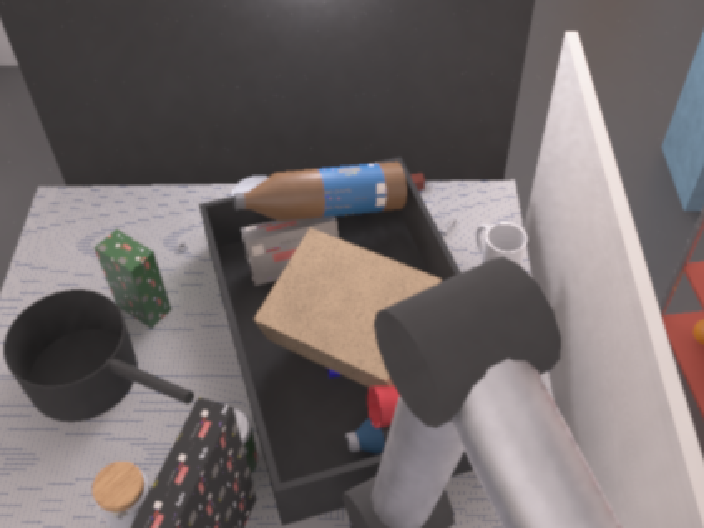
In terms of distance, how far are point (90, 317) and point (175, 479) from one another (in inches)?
21.96

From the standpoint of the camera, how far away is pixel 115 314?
141.1 cm

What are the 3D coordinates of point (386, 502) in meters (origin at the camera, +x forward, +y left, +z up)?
(0.991, -0.040, -0.288)

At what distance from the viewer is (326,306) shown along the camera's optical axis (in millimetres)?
1326

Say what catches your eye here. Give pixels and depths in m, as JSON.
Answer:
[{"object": "pot", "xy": [72, 352], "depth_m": 1.449}, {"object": "jar", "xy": [120, 495], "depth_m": 1.129}, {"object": "bottle", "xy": [327, 191], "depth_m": 1.470}, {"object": "box", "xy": [337, 304], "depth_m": 1.323}]

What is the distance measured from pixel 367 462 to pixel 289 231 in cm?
48.2

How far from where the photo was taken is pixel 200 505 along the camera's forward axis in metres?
1.02

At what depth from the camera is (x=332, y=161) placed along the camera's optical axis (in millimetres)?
1871

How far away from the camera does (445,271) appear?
1.45 metres

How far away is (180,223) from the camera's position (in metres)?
1.66

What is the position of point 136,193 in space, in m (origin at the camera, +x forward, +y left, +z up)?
(1.715, 0.456, 0.149)

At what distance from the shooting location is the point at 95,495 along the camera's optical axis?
3.705 ft

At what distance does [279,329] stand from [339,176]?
1.059 ft

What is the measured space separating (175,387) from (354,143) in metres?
0.80

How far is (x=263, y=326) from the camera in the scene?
4.417ft
